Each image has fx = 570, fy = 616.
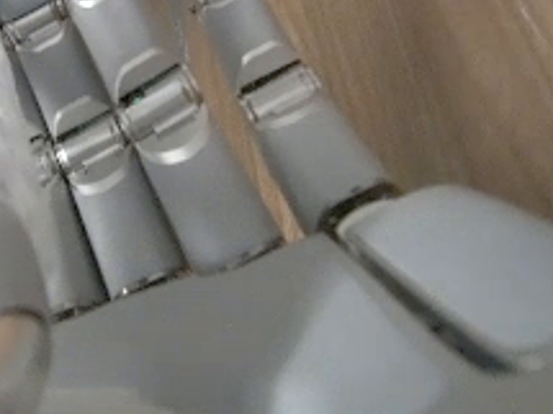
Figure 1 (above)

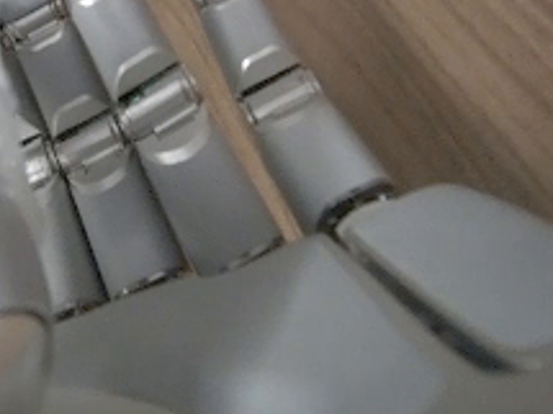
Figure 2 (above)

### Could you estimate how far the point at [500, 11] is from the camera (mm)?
201 mm

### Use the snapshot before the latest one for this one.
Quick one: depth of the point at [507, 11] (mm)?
190 mm

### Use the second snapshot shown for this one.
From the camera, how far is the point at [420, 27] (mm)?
220 mm

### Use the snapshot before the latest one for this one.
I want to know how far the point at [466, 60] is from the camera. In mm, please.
201 mm

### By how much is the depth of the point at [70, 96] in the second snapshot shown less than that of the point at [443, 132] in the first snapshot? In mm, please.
106 mm

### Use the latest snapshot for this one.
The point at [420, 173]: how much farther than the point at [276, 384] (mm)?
157 mm

